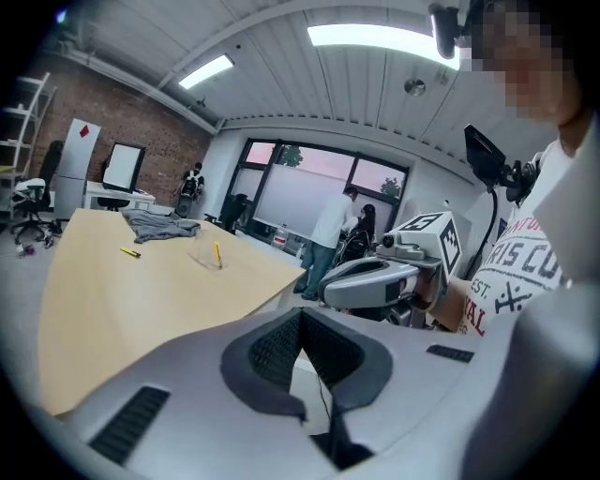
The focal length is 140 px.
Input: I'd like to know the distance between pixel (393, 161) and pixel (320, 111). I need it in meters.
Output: 1.595 m
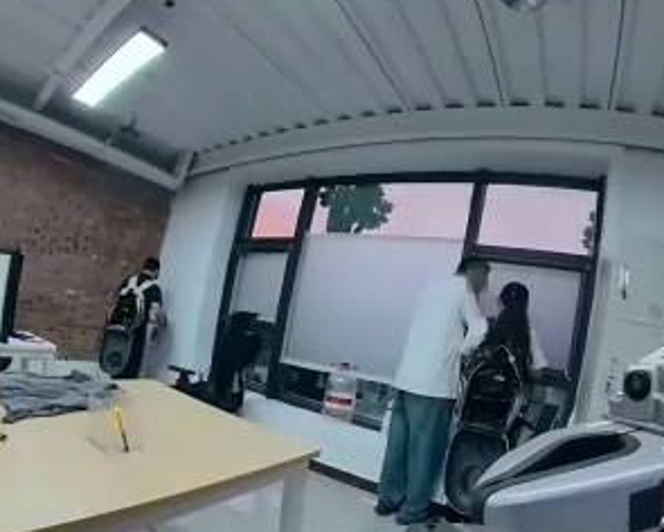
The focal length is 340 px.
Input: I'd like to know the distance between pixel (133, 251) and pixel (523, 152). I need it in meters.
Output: 4.407 m
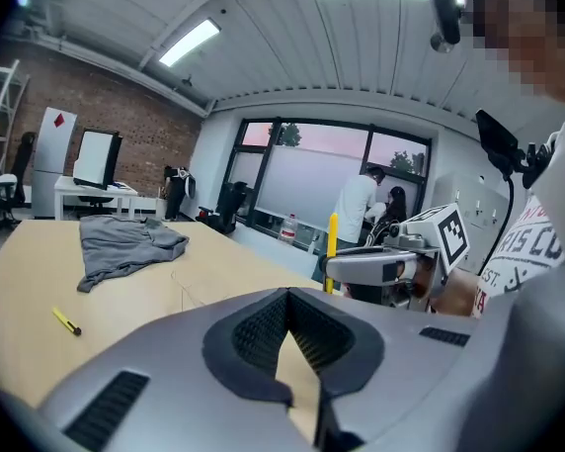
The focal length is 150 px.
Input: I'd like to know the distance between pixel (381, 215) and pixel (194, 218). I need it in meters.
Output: 3.638 m
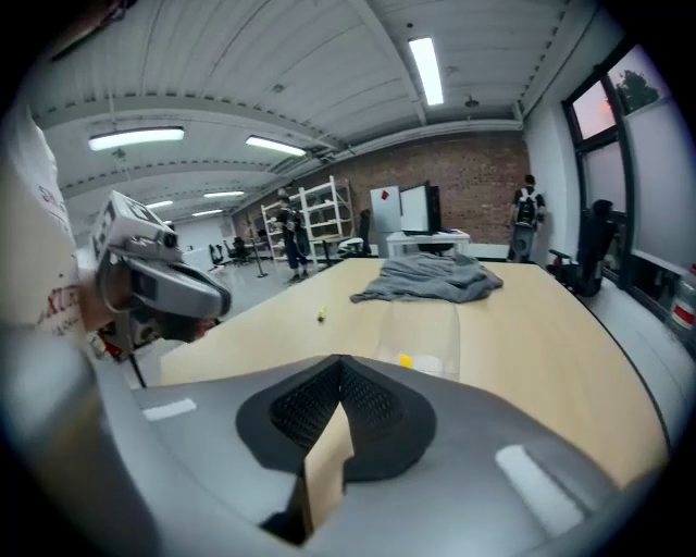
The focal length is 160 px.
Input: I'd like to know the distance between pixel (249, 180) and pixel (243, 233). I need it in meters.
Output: 2.115 m
